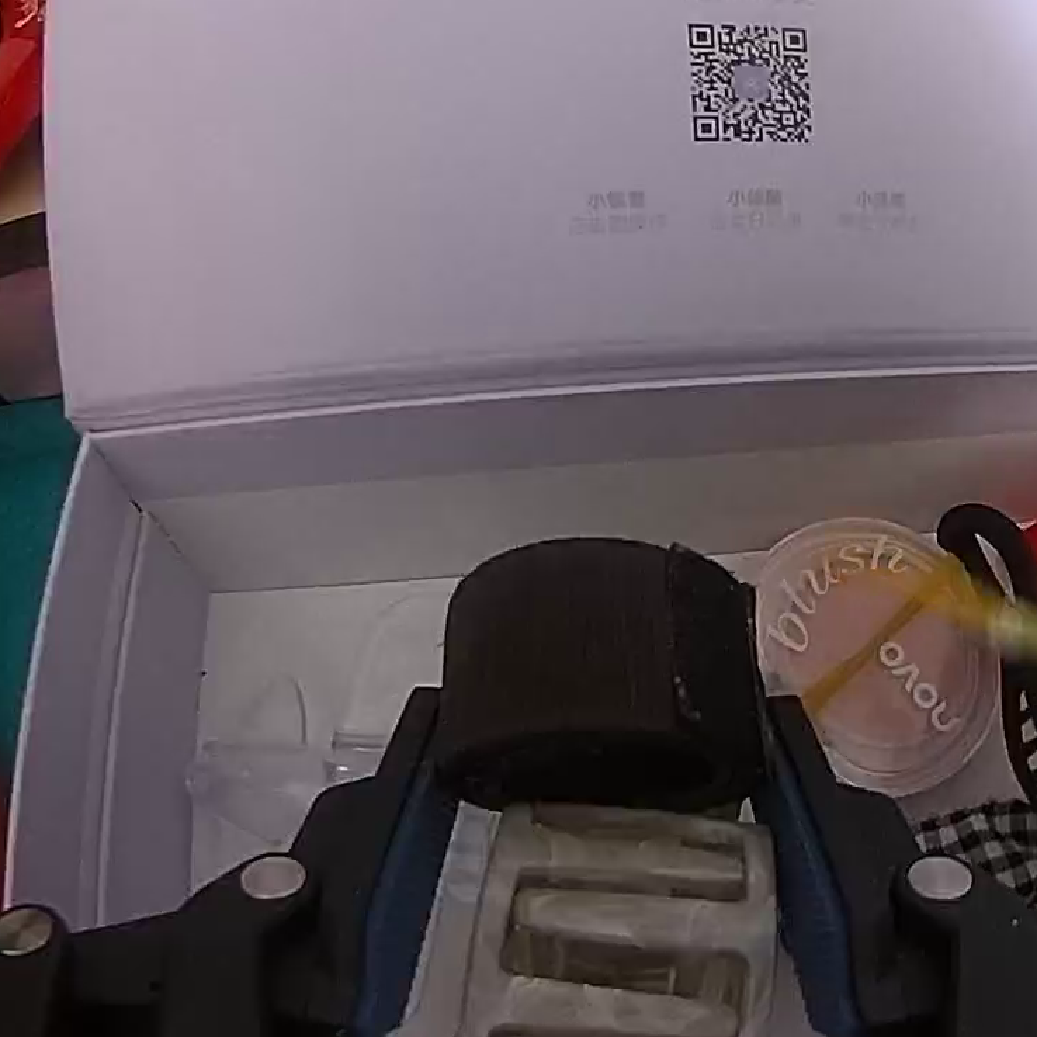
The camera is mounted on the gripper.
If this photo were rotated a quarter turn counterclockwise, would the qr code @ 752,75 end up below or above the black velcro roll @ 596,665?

Above

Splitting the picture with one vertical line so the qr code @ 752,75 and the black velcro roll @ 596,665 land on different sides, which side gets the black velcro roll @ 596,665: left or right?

Left

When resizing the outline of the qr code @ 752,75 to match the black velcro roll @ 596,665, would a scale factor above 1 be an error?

No

